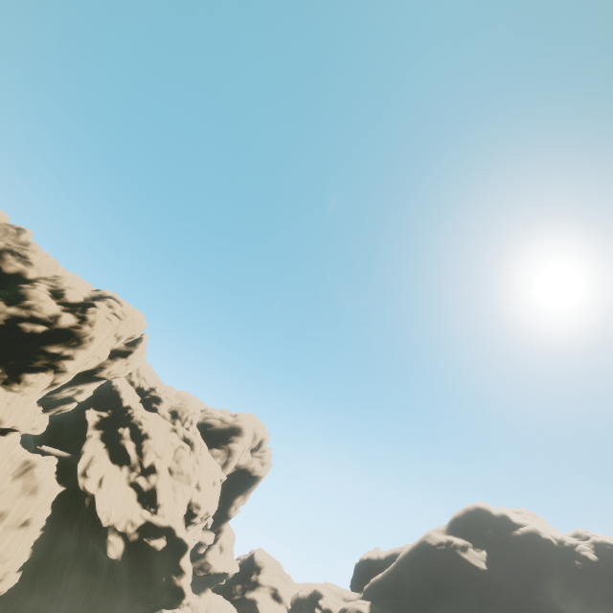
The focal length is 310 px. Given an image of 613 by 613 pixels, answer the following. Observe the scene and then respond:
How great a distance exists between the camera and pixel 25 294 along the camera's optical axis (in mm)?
34938

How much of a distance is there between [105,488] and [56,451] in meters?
9.20

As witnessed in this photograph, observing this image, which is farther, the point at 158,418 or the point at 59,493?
the point at 158,418

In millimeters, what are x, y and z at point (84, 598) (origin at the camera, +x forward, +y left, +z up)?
(34438, 24913, -32769)

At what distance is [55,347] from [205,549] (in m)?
72.2

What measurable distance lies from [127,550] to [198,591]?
5638 centimetres

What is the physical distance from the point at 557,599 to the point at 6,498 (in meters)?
87.1

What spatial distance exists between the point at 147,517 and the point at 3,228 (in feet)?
148

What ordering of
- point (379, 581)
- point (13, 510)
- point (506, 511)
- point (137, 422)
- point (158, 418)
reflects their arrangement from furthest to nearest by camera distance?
1. point (506, 511)
2. point (379, 581)
3. point (158, 418)
4. point (137, 422)
5. point (13, 510)

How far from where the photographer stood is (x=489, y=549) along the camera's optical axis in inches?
2557

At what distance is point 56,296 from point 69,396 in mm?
16790

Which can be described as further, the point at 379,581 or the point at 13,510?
the point at 379,581

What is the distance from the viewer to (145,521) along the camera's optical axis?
40.5 meters

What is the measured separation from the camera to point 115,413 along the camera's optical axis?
55188 mm

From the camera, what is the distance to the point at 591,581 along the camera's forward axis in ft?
183

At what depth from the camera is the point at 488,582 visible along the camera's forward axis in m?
57.7

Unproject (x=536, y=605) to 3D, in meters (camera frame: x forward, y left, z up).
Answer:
(54.56, -41.01, -53.28)

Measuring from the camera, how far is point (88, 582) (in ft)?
116

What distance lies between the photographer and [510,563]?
2463 inches

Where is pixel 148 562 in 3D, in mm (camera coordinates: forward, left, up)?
(37656, 19358, -31478)

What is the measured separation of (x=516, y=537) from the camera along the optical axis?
67375 millimetres

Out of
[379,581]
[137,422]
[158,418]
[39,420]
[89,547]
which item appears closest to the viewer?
[89,547]
